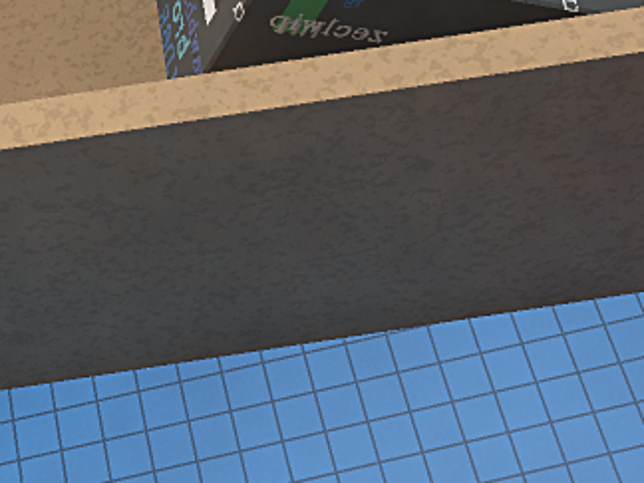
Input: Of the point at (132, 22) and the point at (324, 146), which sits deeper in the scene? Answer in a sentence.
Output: The point at (132, 22) is deeper.
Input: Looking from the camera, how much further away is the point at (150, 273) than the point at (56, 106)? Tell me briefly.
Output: Something like 53 millimeters.
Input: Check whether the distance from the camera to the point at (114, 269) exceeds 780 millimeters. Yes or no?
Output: no
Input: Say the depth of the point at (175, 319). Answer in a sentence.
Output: It's 383 millimeters away.
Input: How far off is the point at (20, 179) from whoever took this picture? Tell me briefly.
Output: Maybe 312 millimeters.
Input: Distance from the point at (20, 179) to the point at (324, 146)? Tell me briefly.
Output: Around 69 millimeters.
